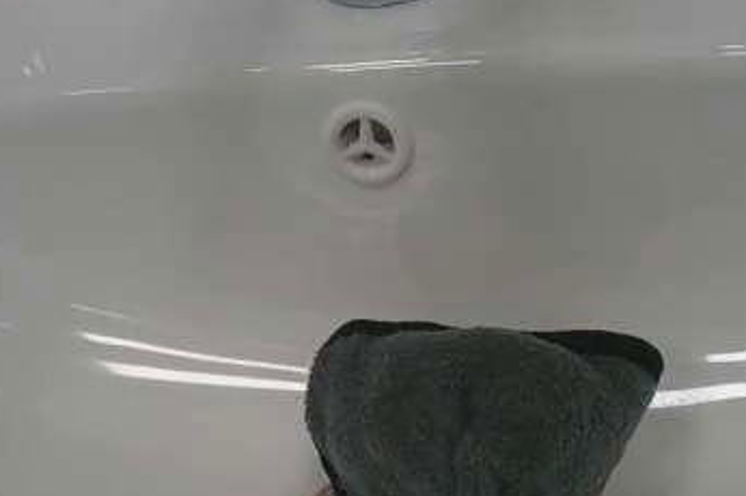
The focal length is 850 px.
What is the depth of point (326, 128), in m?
0.261
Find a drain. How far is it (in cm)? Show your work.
Pixel: (369, 143)
Edge pixels: (335, 112), (399, 176)
Size in pixels = √((399 - 335)² + (176 - 112)²) = 91 px
Real size ≈ 2.8 cm
Distance from the camera = focal length · real size / size in pixels = 850 · 2.8 / 91 = 26.2 cm
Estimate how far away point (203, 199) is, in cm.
28.3
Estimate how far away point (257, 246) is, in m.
0.294
